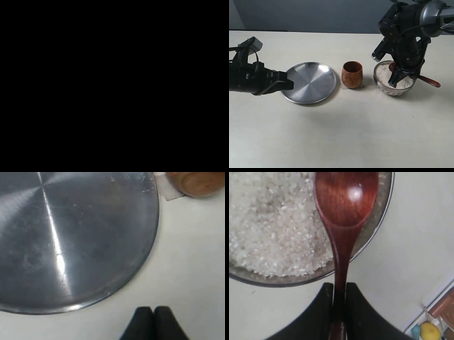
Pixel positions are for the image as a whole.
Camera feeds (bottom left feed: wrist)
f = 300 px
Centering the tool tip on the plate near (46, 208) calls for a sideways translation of 8 centimeters left.
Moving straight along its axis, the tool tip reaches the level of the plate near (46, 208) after 13 centimeters.
